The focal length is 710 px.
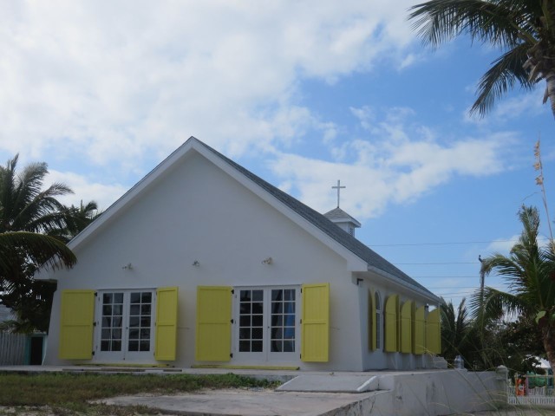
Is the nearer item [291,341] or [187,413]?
[187,413]

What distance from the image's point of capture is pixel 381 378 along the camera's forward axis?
11.5 meters

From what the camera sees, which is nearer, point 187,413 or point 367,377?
point 187,413

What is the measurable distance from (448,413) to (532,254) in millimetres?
4407

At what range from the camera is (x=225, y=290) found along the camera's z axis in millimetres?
16484

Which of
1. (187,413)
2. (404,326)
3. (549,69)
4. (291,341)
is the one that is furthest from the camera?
(404,326)

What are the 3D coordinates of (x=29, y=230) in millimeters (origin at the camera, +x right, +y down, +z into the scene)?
(-8082, 719, 23172)

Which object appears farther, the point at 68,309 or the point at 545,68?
the point at 68,309

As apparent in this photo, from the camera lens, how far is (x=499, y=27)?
42.4 feet

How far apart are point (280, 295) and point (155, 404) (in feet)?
24.5

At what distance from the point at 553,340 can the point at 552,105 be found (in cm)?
701

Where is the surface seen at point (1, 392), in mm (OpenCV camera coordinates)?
(-3662, 2443, 9445)

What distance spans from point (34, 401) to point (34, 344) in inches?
465

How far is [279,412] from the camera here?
835cm

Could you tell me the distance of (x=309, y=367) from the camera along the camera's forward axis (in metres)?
15.6

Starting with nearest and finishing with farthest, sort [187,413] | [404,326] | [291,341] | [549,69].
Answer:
[187,413], [549,69], [291,341], [404,326]

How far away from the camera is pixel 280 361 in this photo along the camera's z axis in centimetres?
1594

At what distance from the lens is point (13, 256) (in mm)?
17234

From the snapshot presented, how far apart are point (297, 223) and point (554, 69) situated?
6.58 metres

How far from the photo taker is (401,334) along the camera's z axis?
18781 mm

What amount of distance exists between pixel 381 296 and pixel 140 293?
600 cm

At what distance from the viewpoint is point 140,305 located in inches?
685

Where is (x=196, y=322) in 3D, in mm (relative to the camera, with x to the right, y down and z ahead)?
(-1871, 2651, 16438)
